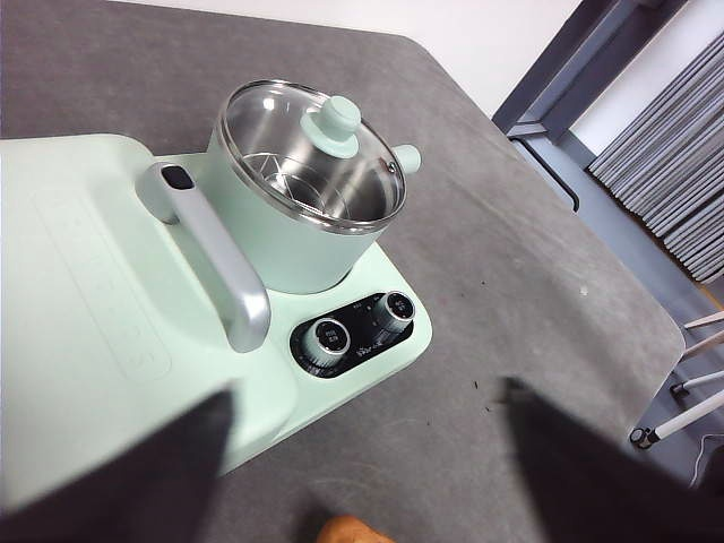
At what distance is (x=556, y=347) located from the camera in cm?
65.4

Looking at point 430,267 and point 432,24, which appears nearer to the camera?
point 430,267

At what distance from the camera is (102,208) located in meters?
0.34

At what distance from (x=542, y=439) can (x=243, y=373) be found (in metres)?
0.25

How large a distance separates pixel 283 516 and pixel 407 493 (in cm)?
11.0

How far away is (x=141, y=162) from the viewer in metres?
0.38

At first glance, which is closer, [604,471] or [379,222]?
[604,471]

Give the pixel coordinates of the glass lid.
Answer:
[308, 158]

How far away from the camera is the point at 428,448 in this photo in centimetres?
46.3

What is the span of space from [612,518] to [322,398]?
1.027 ft

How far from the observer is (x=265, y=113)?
16.18 inches

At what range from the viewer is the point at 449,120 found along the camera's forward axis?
91.5 cm

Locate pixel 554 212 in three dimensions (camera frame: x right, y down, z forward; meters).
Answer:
(0.321, -0.104, 0.897)

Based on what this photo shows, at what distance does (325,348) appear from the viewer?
375 millimetres

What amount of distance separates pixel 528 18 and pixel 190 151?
105.2 centimetres

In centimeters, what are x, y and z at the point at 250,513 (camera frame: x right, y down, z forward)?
(-8.3, 16.7, 35.7)

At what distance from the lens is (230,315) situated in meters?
0.32

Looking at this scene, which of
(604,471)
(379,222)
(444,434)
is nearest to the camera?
(604,471)
